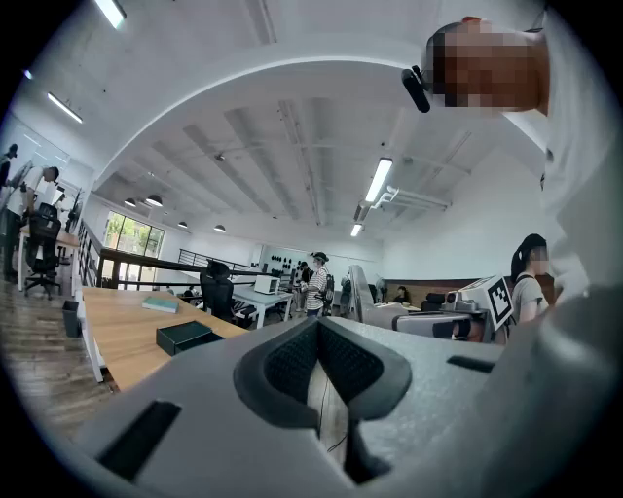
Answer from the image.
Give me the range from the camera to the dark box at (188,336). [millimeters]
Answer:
479 mm.
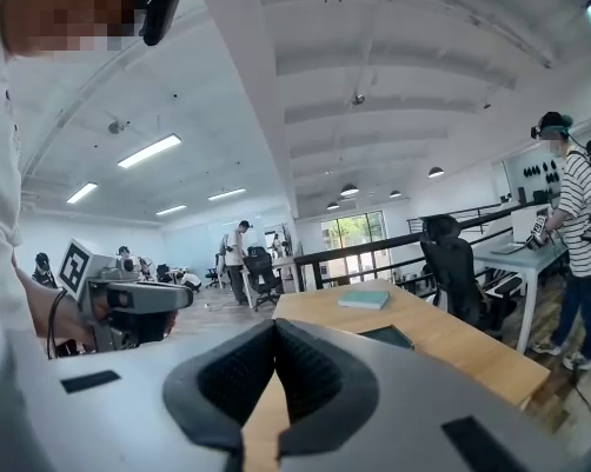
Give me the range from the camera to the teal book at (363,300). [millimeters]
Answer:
900 mm.
